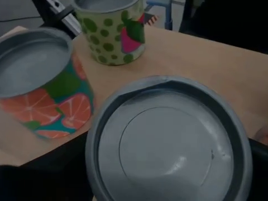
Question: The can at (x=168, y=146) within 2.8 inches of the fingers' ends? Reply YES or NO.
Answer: YES

